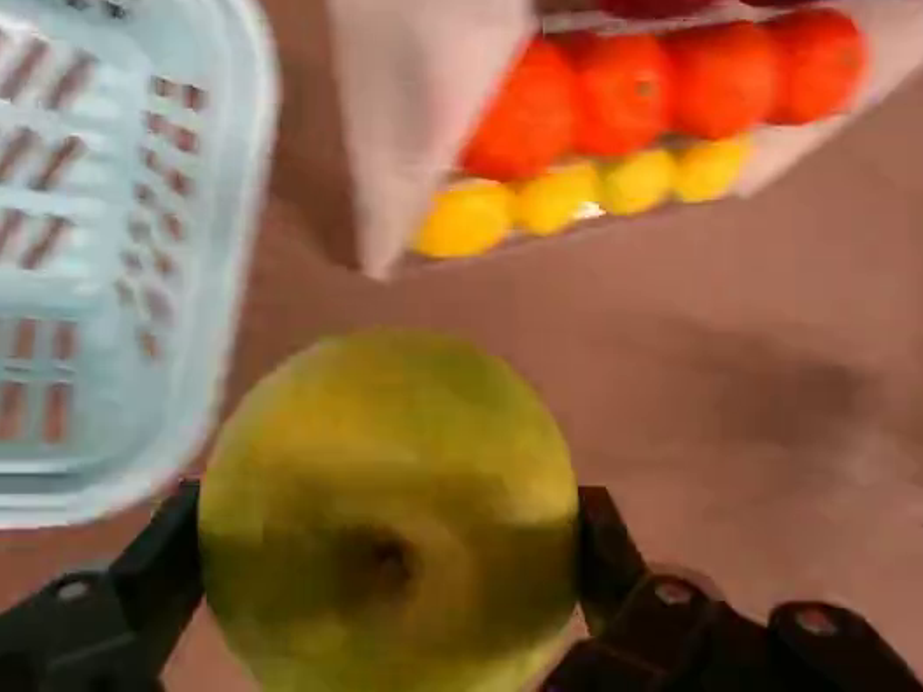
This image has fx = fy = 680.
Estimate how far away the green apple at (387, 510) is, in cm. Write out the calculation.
True span ≈ 7.0 cm
Edges: (200, 510), (577, 510)
Span in pixels = 577 - 200 = 377 px
Depth = focal length · true span / span in pixels = 680 · 7.0 / 377 = 12.6 cm
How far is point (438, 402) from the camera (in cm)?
12.3
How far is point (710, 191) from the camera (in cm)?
54.7
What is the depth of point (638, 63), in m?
0.359
